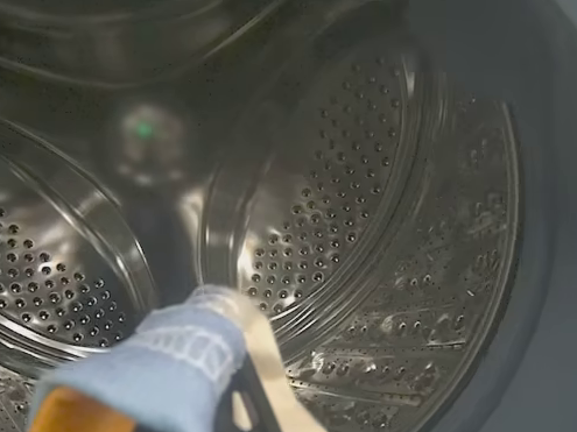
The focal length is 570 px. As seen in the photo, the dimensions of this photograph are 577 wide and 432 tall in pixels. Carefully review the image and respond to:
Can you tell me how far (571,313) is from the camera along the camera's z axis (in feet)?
0.611

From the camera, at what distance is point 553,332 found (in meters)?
0.195

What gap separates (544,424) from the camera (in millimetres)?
199

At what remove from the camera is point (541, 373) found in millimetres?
201

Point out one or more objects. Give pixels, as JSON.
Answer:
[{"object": "drum", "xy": [1, 233]}]

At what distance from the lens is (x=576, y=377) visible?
188mm

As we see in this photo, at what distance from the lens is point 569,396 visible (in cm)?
19.1
